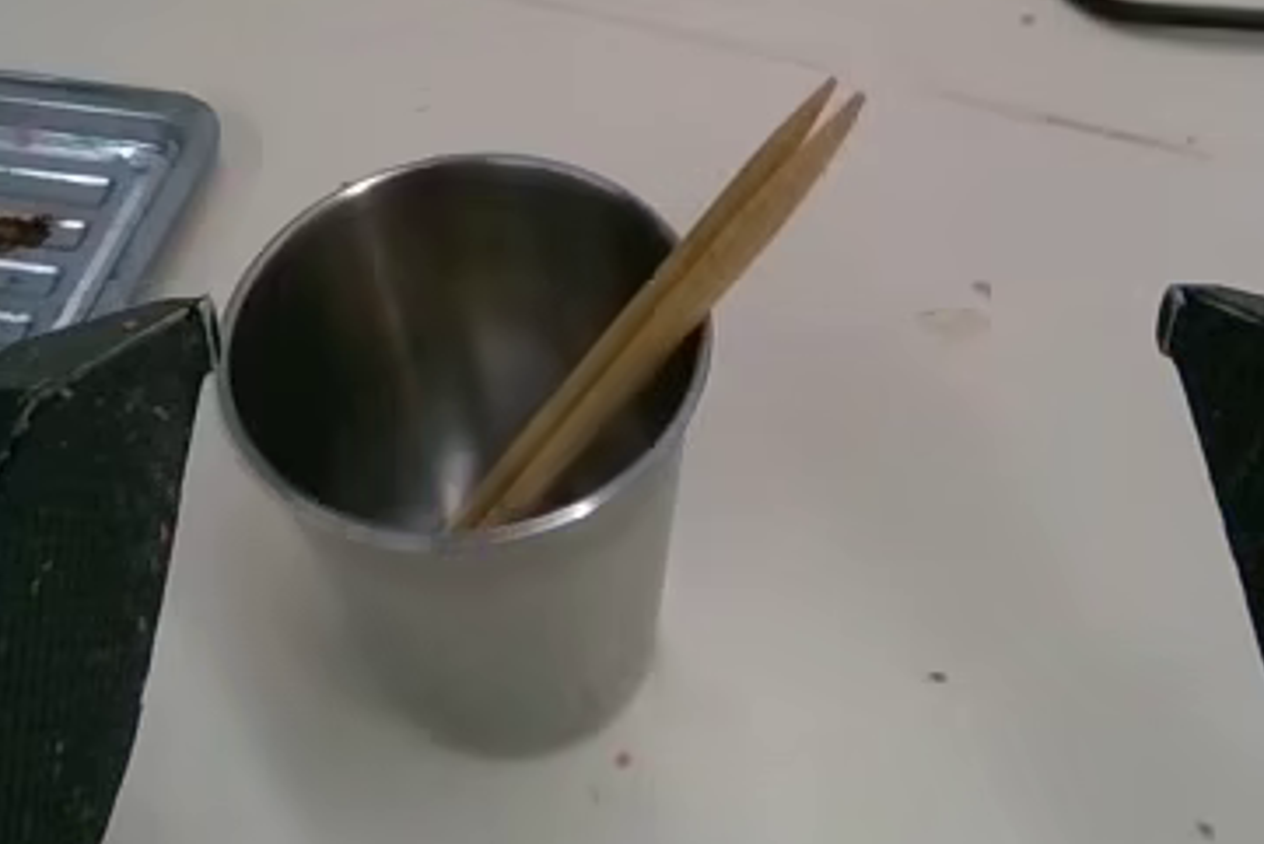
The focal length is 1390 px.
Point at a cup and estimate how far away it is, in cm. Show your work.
Location: (418, 313)
Edges: (398, 699), (503, 159)
Span in pixels = sqrt((503 - 398)**2 + (699 - 159)**2) = 550 px
True span ~ 8.6 cm
Depth = focal length * true span / span in pixels = 1390 * 8.6 / 550 = 21.7 cm
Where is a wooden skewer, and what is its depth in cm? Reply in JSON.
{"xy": [768, 208], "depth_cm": 18.3}
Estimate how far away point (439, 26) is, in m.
0.35
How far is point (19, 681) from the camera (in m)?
0.07
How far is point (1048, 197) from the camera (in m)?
0.30
